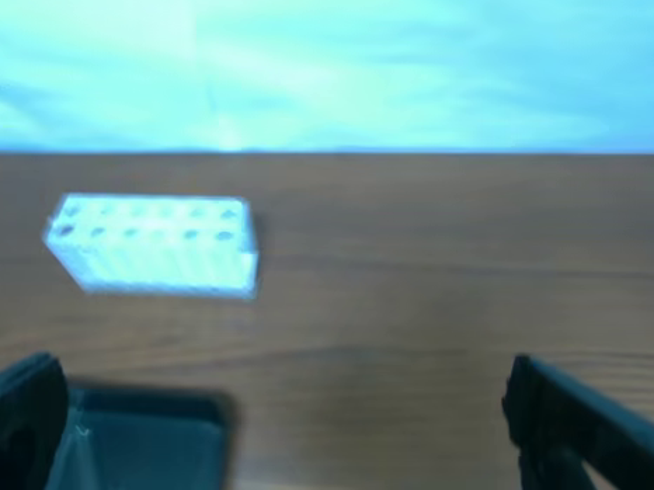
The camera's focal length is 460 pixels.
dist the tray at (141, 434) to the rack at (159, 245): 164 millimetres.
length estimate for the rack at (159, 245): 194 millimetres.
